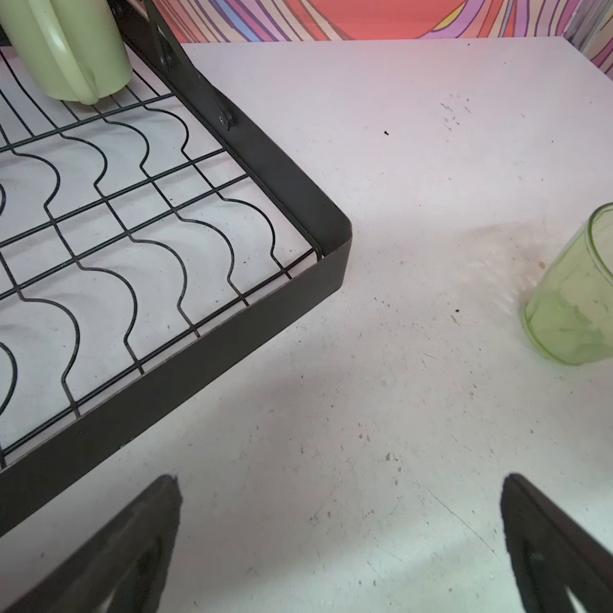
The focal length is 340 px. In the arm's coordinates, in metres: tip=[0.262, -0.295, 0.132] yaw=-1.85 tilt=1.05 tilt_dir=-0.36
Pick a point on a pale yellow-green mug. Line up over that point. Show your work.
Pale yellow-green mug: pixel (66, 37)
Going straight down, the gripper lands at: (303, 523)
Gap right in the picture ≈ -0.202 m
Gap up in the picture ≈ 0.292 m
Picture right, in the arm's axes = (cos(yaw), sin(yaw)) = (cos(-1.85), sin(-1.85)) = (-0.276, -0.961)
Picture up, in the arm's axes = (-sin(yaw), cos(yaw)) = (0.961, -0.276)
Move = gap right * picture right + gap up * picture up = -0.202 * (-0.276, -0.961) + 0.292 * (0.961, -0.276) = (0.336, 0.114) m
Target = tip + move = (0.262, -0.295) + (0.336, 0.114) = (0.598, -0.181) m
Distance to move = sqrt(0.336^2 + 0.114^2) = 0.355 m
Lined up to begin with (within 0.02 m)? 0.355 >= 0.02, so no
